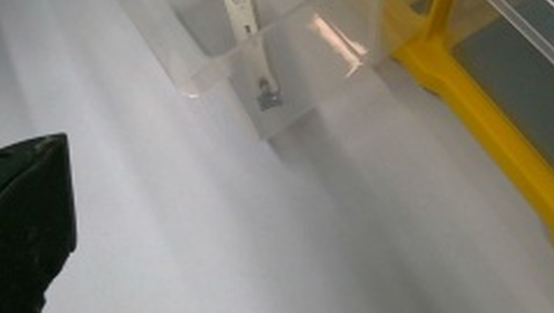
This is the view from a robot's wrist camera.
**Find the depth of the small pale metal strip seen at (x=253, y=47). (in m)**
0.158

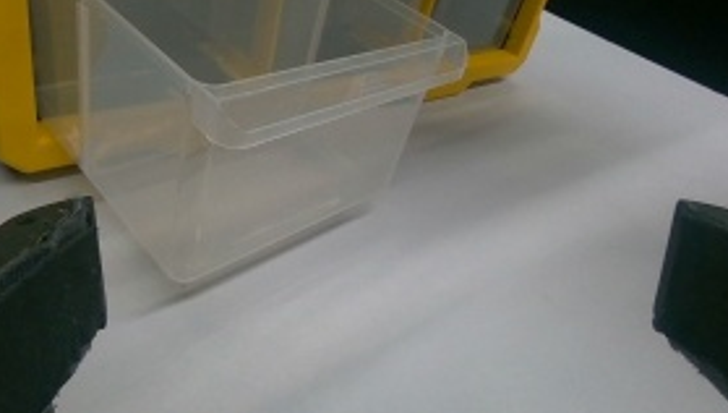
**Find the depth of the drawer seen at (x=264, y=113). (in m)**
0.158

